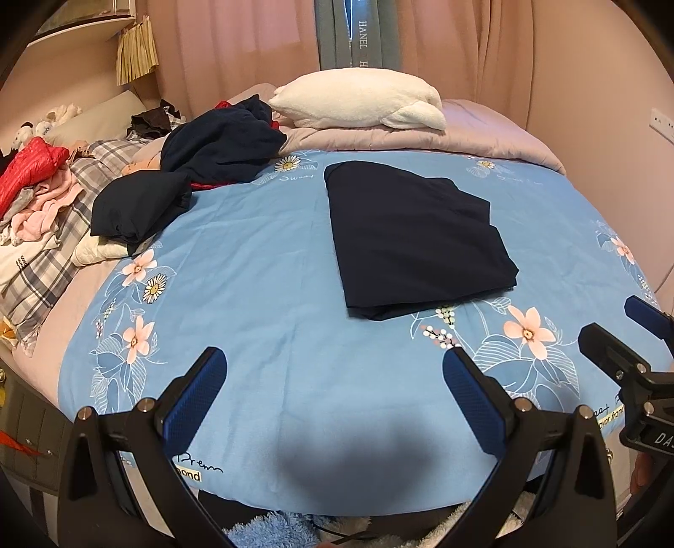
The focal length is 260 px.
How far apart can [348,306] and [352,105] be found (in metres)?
0.616

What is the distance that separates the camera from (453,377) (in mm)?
101

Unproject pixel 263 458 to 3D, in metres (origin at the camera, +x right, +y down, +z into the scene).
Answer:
(-0.075, 0.183, 0.213)

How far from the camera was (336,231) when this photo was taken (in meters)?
0.422

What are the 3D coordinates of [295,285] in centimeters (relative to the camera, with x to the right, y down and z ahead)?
(-5.9, 1.1, 37.1)

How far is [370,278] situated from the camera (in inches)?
13.70

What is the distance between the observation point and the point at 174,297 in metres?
0.369

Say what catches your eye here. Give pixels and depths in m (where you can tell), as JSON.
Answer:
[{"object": "red jacket", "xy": [30, 169]}, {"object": "pink quilt", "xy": [485, 139], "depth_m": 0.663}, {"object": "dark navy garment", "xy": [415, 240], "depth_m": 0.374}, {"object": "white pillow", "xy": [362, 99], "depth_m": 0.622}, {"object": "blue flowered bedsheet", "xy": [261, 287], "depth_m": 0.373}]

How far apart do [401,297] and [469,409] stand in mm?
242

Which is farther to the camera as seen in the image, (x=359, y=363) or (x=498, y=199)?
(x=498, y=199)

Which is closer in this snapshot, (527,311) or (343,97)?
(527,311)

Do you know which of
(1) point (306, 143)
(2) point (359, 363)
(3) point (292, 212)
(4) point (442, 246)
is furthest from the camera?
(1) point (306, 143)

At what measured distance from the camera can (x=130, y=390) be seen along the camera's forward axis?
0.255 meters

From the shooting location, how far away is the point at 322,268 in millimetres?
390

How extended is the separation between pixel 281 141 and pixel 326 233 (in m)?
0.352

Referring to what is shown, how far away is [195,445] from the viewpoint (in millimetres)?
216

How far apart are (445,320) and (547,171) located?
801 millimetres

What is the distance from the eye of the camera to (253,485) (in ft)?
0.624
